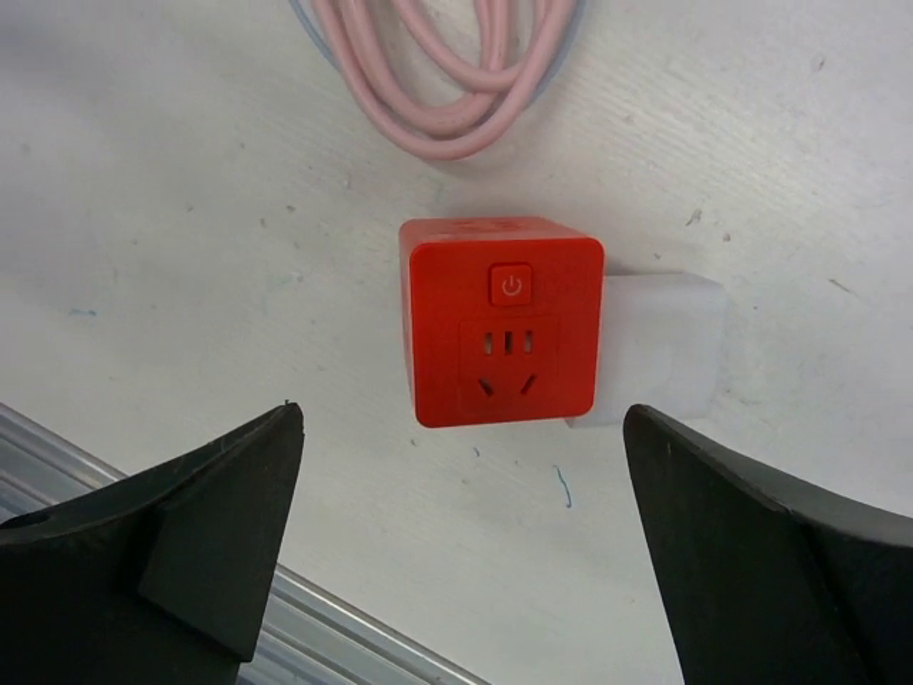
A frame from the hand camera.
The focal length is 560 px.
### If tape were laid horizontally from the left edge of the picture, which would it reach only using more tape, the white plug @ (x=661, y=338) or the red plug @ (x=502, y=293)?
the white plug

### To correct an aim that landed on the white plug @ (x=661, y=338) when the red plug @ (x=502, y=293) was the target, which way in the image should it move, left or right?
left

